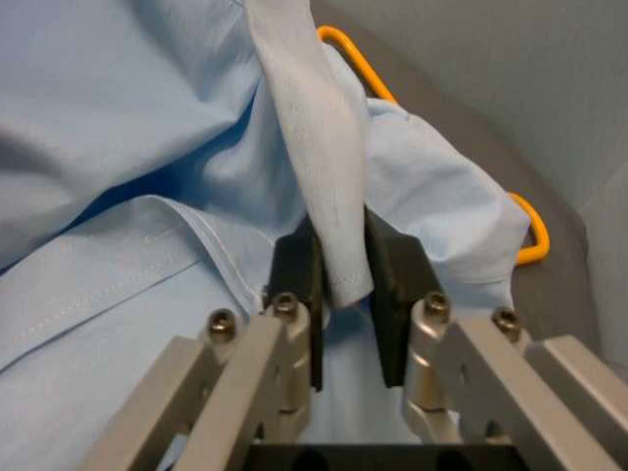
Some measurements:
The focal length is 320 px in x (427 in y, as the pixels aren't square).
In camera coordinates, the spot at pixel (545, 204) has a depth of 0.410 metres.
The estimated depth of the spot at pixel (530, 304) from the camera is 0.290 metres.
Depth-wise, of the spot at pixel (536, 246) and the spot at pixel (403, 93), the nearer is the spot at pixel (536, 246).
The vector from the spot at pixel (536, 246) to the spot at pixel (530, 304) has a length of 0.056 metres.
